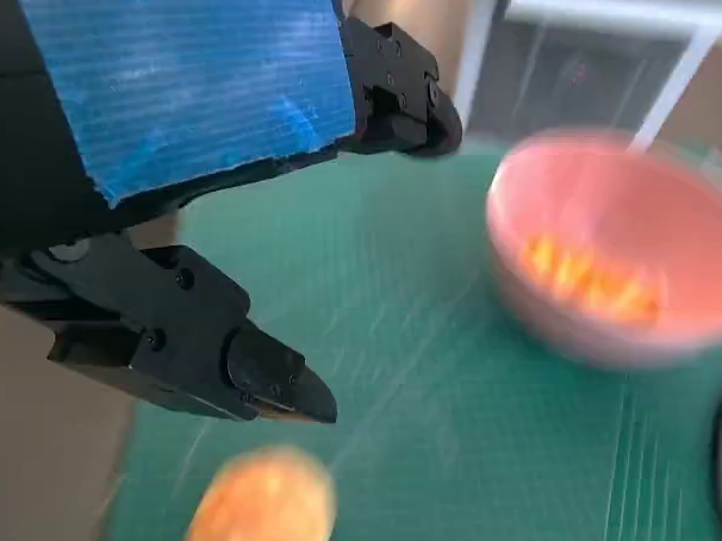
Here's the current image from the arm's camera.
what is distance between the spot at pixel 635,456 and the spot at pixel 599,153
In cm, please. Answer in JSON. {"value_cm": 23.9}
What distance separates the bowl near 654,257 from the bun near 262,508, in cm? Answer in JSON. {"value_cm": 35.7}
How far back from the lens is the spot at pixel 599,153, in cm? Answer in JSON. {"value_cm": 39.0}
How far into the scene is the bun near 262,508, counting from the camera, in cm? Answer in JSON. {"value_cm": 24.4}
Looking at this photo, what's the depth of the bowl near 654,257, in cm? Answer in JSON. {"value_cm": 38.6}
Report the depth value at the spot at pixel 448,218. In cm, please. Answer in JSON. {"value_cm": 45.2}
